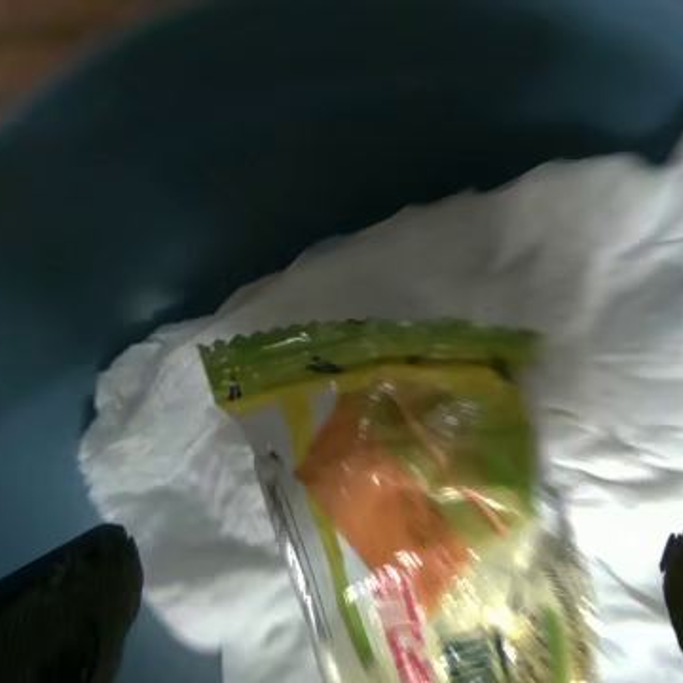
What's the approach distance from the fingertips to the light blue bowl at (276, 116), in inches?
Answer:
1.6 in
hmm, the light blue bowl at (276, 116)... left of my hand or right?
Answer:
left
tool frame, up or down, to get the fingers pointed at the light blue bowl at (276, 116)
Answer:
up
